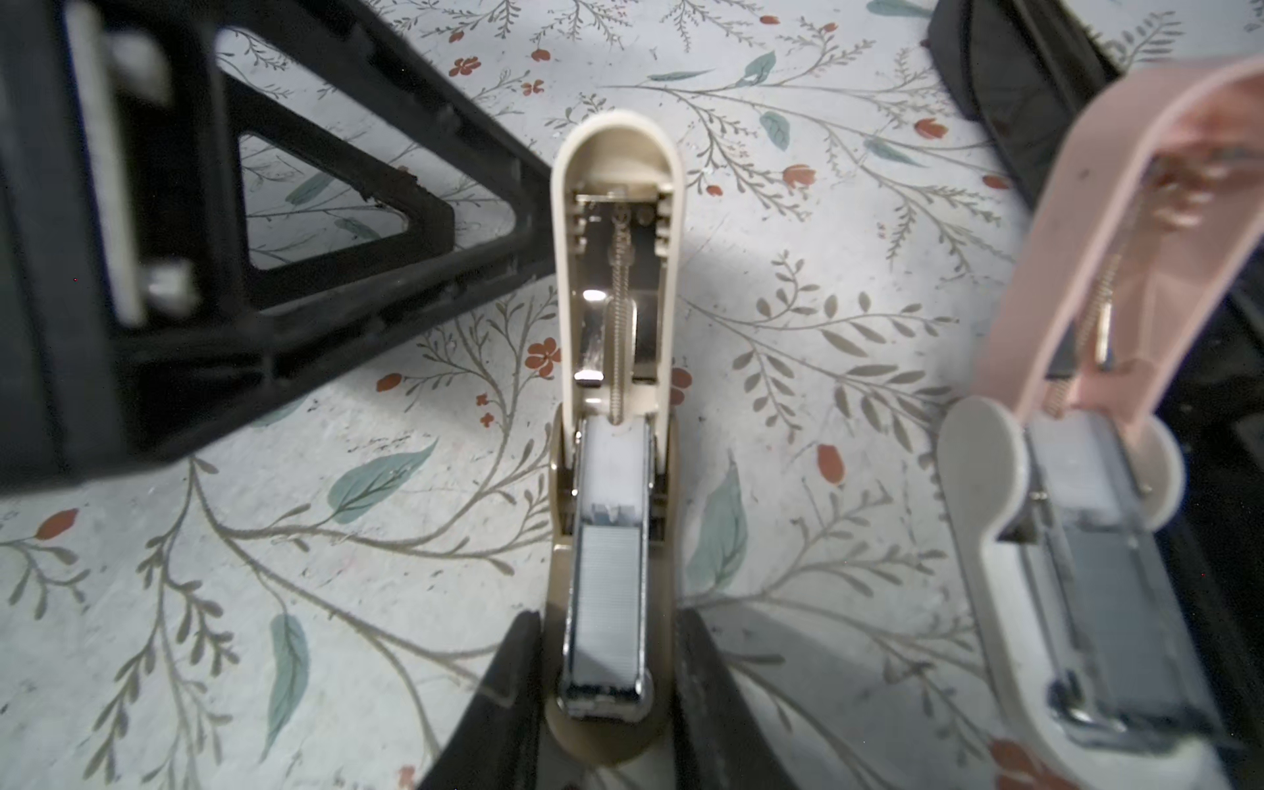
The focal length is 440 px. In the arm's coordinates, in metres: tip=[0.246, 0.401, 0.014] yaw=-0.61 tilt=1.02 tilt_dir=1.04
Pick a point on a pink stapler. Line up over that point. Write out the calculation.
Pink stapler: at (1127, 205)
Where the gripper would land: (603, 637)
Gap right in the image ≈ 0.088 m
Gap up in the image ≈ 0.050 m
Image right, in the arm's axes = (cos(yaw), sin(yaw)) = (cos(-0.61), sin(-0.61)) = (0.820, -0.573)
Image up, in the arm's axes = (-sin(yaw), cos(yaw)) = (0.573, 0.820)
Move = gap right * image right + gap up * image up = 0.088 * (0.820, -0.573) + 0.050 * (0.573, 0.820) = (0.101, -0.009) m
New position = tip + move = (0.246, 0.401) + (0.101, -0.009) = (0.347, 0.392) m
Length of the move = sqrt(0.101^2 + (-0.009)^2) = 0.101 m
Lined up before the move (within 0.02 m)? 0.101 >= 0.02, so no
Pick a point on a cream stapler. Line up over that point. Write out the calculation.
Cream stapler: at (617, 156)
Where the gripper would land: (603, 637)
Gap right in the image ≈ 0.011 m
Gap up in the image ≈ 0.060 m
Image right, in the arm's axes = (cos(yaw), sin(yaw)) = (cos(-0.61), sin(-0.61)) = (0.820, -0.573)
Image up, in the arm's axes = (-sin(yaw), cos(yaw)) = (0.573, 0.820)
Move = gap right * image right + gap up * image up = 0.011 * (0.820, -0.573) + 0.060 * (0.573, 0.820) = (0.043, 0.043) m
New position = tip + move = (0.246, 0.401) + (0.043, 0.043) = (0.289, 0.444) m
Length of the move = sqrt(0.043^2 + 0.043^2) = 0.061 m
Lined up before the move (within 0.02 m)? 0.061 >= 0.02, so no
